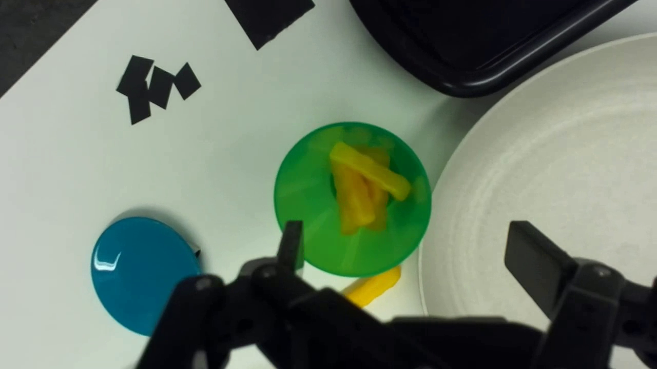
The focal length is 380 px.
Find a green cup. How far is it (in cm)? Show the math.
Position in the image: (313, 204)
Edges: (273, 199), (430, 199)
Size in the image = 430 − 273 = 157 px
True size ≈ 8.6 cm
Distance from the camera = focal length × true size / size in the image = 380 × 8.6 / 157 = 20.8 cm
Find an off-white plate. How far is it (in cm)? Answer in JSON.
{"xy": [564, 154], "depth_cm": 22.9}
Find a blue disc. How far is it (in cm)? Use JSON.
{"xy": [143, 271], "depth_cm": 29.6}
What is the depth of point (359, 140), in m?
0.214
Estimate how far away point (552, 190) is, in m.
0.234
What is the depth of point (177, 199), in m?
0.289
